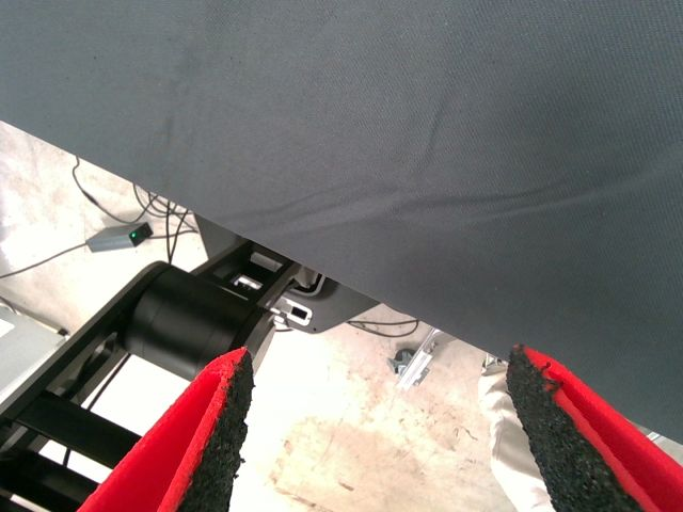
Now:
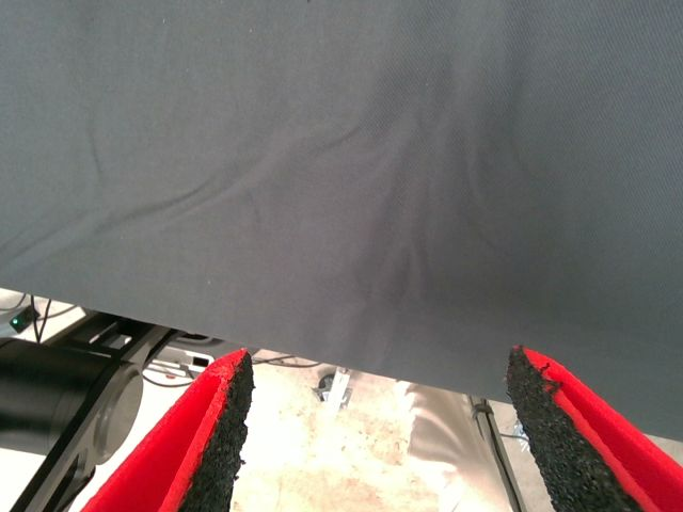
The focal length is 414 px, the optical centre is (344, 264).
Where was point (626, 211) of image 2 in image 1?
out of view
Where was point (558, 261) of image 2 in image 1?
out of view
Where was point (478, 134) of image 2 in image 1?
out of view
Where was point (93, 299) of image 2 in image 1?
[352, 276]
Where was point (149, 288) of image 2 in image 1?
[421, 279]
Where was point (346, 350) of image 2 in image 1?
[615, 391]
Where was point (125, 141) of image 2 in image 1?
[476, 119]
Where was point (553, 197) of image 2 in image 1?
out of view
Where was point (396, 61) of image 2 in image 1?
out of view
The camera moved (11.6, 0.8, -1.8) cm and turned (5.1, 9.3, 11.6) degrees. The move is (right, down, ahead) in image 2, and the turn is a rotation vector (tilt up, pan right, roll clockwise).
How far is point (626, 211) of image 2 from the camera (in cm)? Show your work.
Same point in image 1: out of view, so can't triangulate
Depth ≈ 19.7 cm
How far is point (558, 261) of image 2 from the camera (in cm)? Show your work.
Same point in image 1: out of view, so can't triangulate
Depth ≈ 21.1 cm
